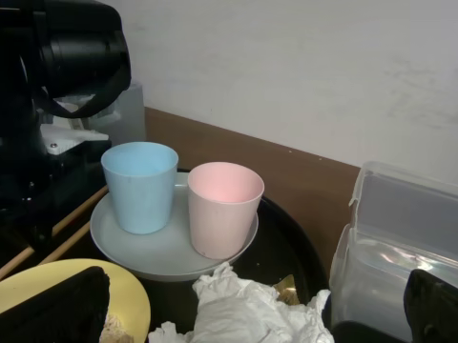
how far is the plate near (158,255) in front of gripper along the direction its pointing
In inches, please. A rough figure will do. 7 inches.
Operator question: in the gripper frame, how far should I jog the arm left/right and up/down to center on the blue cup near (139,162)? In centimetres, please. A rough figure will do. You'd move 13 centimetres left and 7 centimetres down.
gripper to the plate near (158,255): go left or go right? Left for the plate near (158,255).
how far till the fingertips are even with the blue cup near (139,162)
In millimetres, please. I'd say 252 millimetres.
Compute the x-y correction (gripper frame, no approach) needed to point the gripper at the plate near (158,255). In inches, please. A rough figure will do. It's 4 inches left and 6 inches down.
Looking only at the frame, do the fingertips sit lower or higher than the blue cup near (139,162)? The fingertips are lower in the frame.
